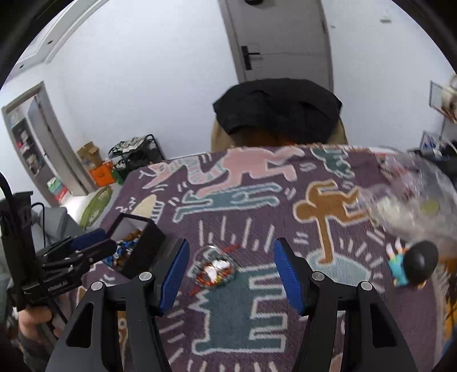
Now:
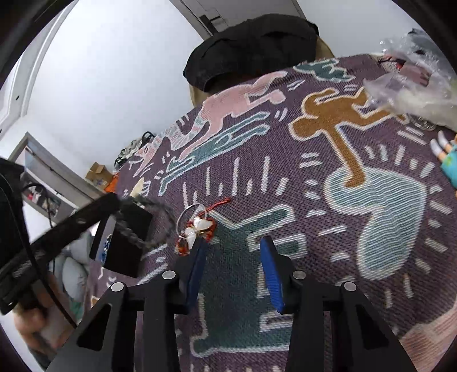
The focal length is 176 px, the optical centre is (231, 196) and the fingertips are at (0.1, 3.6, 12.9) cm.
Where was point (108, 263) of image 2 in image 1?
[125, 271]
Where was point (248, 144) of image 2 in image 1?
[260, 209]
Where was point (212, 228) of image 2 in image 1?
[228, 269]
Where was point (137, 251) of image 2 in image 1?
[147, 263]
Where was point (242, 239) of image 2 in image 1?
[245, 279]
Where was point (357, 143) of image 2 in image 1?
[335, 234]
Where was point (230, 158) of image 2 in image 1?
[244, 216]
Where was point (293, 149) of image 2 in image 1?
[292, 226]
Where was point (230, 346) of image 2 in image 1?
[226, 347]
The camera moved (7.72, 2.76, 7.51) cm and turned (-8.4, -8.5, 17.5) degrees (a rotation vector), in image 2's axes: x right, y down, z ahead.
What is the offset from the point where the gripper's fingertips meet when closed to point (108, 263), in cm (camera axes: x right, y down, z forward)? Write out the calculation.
Same point in image 1: (125, 271)
Lens distortion: too large to triangulate
Depth by eye ≈ 19.4 cm
Right of the camera ≈ -17.6 cm
Down from the camera ≈ 9.6 cm
Offset = (right, down, depth) − fingertips = (-17.6, 9.6, 19.4) − (0.1, 3.6, 12.9) = (-17.7, 6.0, 6.5) cm
Between the fingers? no
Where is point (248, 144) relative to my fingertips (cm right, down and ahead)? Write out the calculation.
Same point in image 1: (260, 209)
Lens distortion: small
With the camera's turn undone = (260, 209) rotated by (8.4, 8.5, -17.5) degrees = (286, 170)
Parallax in x = 286 − 248 = 38 px
Pixels from centre = 286 − 231 = 55 px
Depth = (focal length × move right − pixels from centre × move ahead) / parallax = (176 × 7.72 − 55 × 7.51) / 38 = (1358.72 − 413.05) / 38 = 945.67 / 38 = 24.9 cm
Right of the camera ≈ 2.5 cm
Down from the camera ≈ -7.7 cm
Offset = (right, down, depth) − fingertips = (2.5, -7.7, 24.9) − (0.1, 3.6, 12.9) = (2.4, -11.3, 12.0) cm
Between the fingers? no
